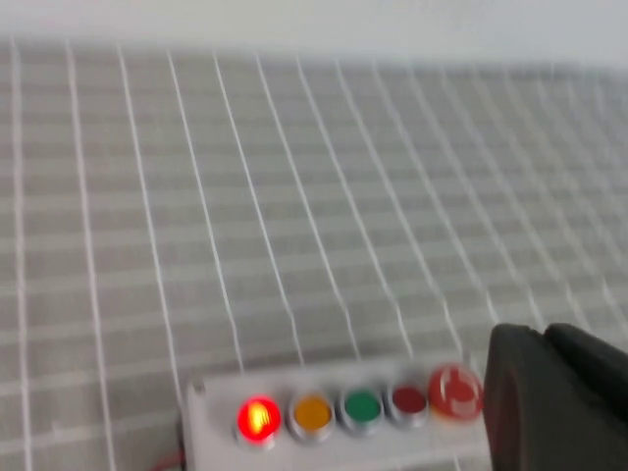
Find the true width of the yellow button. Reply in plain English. 23 millimeters wide.
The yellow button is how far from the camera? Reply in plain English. The camera is 356 millimeters from the yellow button.
